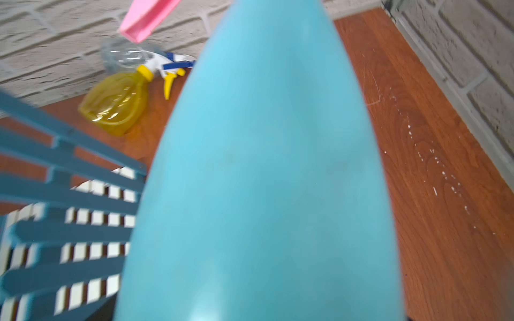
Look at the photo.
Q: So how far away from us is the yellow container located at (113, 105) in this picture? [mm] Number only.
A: 355
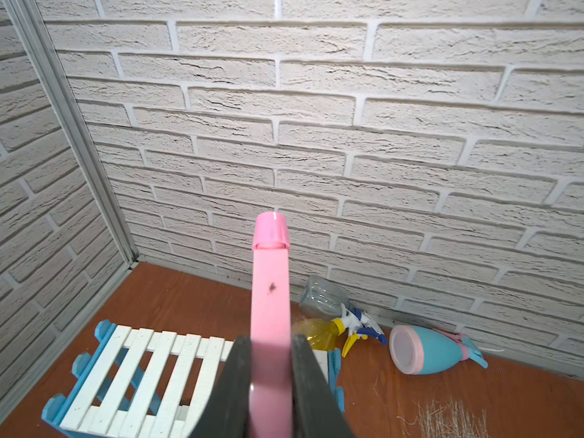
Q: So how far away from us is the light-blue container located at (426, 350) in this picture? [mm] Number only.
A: 512
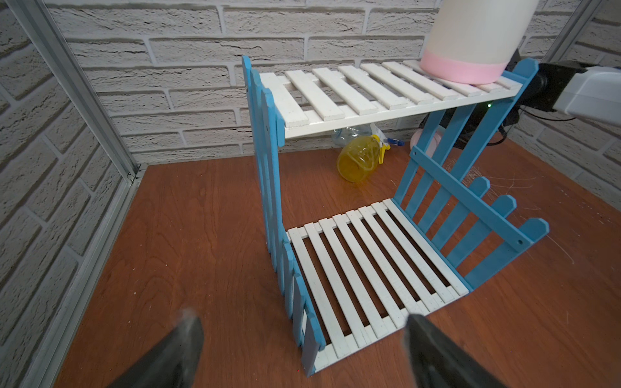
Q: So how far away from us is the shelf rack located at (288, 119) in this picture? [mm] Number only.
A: 163
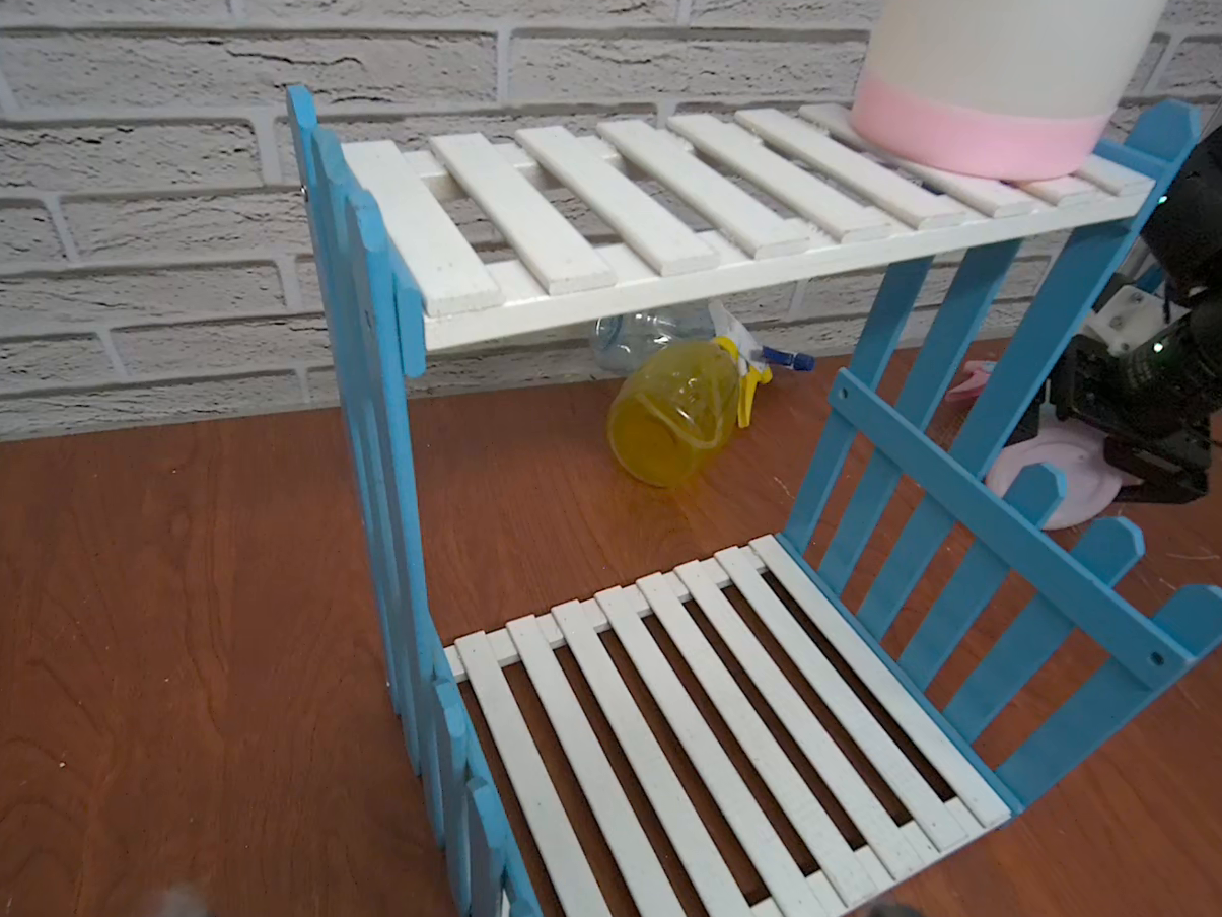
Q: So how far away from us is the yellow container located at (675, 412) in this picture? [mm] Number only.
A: 520
